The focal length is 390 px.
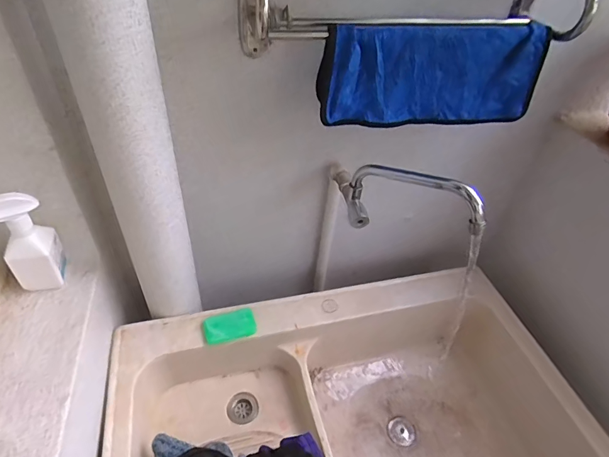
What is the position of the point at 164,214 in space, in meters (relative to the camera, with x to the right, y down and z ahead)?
(-0.227, -0.022, 0.635)

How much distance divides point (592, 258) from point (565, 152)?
9.61 inches

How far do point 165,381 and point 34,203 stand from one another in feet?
1.420

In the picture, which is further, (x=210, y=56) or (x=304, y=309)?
(x=304, y=309)

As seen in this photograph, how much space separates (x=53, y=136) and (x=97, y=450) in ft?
1.619

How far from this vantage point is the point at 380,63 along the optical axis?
22.23 inches

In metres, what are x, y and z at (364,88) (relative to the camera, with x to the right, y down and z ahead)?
(0.090, -0.210, 0.586)

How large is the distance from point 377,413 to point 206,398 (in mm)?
389

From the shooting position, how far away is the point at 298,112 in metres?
0.691

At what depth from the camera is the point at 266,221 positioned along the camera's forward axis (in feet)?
2.899

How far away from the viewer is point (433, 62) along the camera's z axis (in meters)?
0.575

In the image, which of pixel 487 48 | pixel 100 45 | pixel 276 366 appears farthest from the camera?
pixel 276 366

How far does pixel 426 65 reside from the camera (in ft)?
1.894

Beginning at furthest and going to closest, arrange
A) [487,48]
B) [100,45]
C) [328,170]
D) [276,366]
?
[276,366] → [328,170] → [487,48] → [100,45]

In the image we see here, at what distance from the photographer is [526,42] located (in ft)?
1.873

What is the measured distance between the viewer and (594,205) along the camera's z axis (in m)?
0.777

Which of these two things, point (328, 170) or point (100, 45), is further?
point (328, 170)

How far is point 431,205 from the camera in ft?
3.071

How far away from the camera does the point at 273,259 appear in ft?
3.175

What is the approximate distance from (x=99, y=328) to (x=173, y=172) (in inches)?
12.63

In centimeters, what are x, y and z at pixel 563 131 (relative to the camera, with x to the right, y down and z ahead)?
(50.6, -19.0, 76.6)

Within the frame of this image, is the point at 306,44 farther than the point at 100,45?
Yes

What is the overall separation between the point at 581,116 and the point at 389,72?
0.497 m
